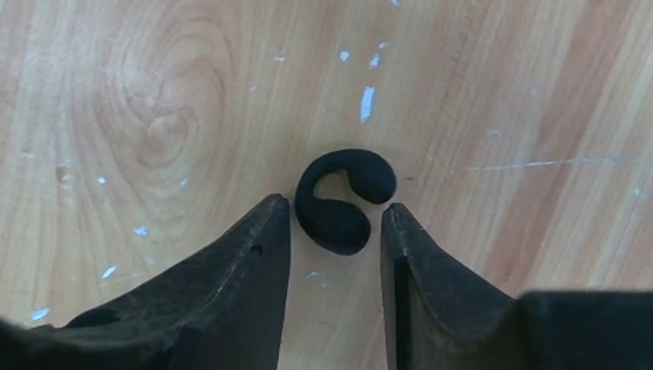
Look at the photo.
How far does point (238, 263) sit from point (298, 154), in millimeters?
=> approx. 51 millimeters
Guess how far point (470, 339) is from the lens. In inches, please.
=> approx. 1.6 inches
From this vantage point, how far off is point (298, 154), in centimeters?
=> approx. 14.9 centimeters
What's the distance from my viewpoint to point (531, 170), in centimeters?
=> approx. 15.7 centimeters
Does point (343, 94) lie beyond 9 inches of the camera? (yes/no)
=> no
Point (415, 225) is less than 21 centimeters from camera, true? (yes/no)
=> yes
